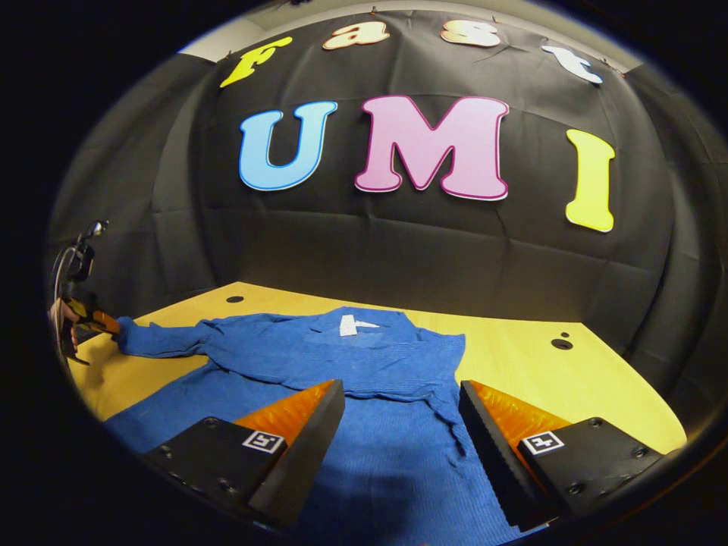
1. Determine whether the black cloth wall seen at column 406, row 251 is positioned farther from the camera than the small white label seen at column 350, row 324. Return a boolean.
true
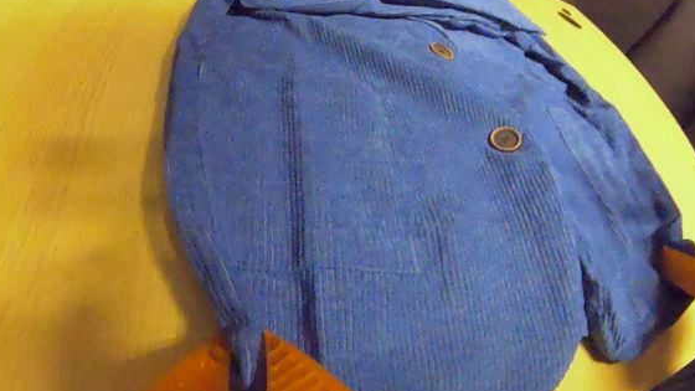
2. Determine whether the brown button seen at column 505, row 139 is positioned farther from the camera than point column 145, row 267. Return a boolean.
true
